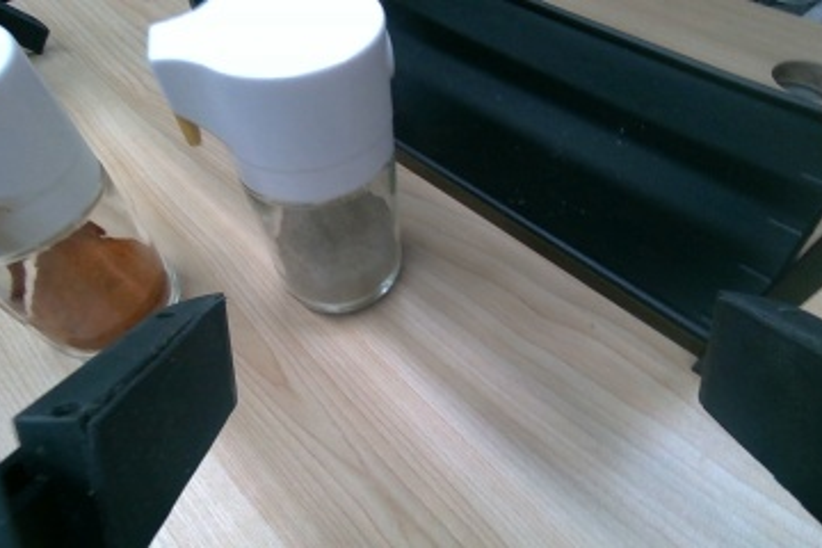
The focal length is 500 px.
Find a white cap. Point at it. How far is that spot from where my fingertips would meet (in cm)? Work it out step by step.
Where the fingertips would meet: pixel (456, 302), depth ~ 11.2 cm
White cap: pixel (275, 67), depth ~ 13.2 cm
Forward = object depth - fingertip depth = 13.2 - 11.2 = 2.0 cm
Right of the fingertips ~ -4.7 cm
Down from the fingertips ~ -6.2 cm
Distance = sqrt(forward**2 + right**2 + down**2) = sqrt(2.0**2 + (-4.7)**2 + (-6.2)**2) = 8.0 cm
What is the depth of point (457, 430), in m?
0.204
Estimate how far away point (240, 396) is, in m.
0.215
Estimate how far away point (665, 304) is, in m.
0.217
